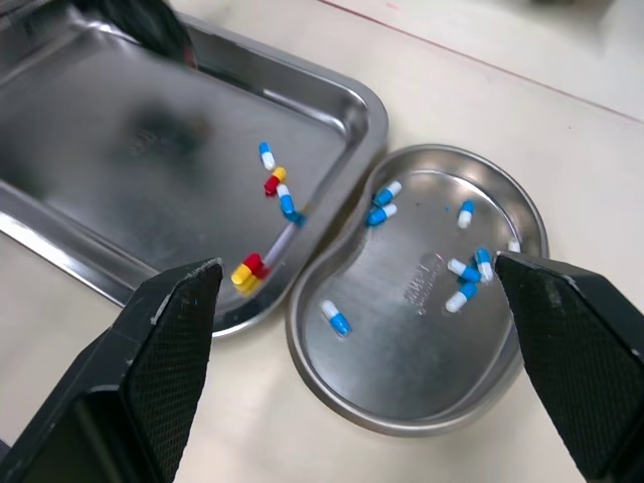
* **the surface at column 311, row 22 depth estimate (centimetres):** 34.7
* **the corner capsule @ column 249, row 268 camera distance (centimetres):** 22.0
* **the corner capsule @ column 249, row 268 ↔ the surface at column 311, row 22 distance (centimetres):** 24.7
